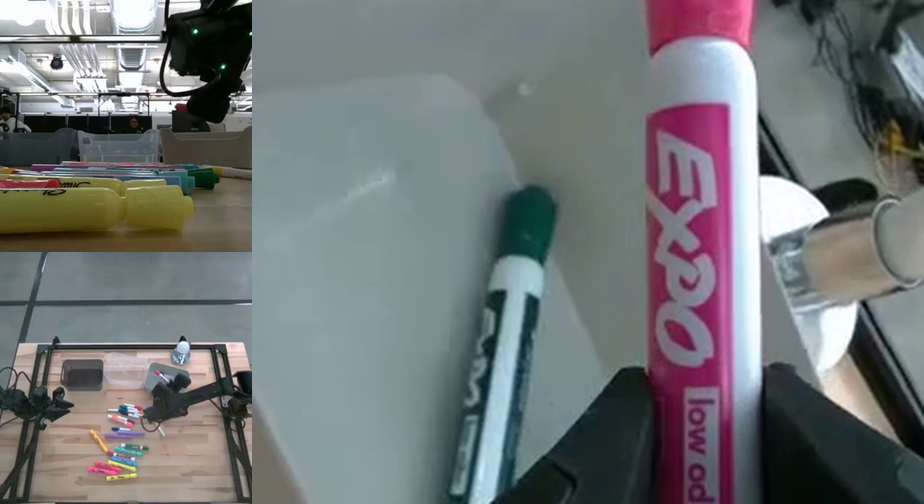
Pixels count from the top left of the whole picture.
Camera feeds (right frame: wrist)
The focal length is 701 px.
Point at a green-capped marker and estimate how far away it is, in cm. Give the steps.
Position in the image: (495, 368)
Opposite edges: (474, 352), (530, 362)
Size in pixels = √((530 − 474)² + (362 − 352)²) = 57 px
Actual size ≈ 1.8 cm
Depth = focal length × actual size ÷ size in pixels = 701 × 1.8 ÷ 57 = 22.1 cm
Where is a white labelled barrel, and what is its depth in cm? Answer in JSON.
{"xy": [693, 388], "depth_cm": 9.3}
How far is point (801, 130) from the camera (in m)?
2.371
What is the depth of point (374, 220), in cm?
20.8
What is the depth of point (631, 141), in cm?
23.2
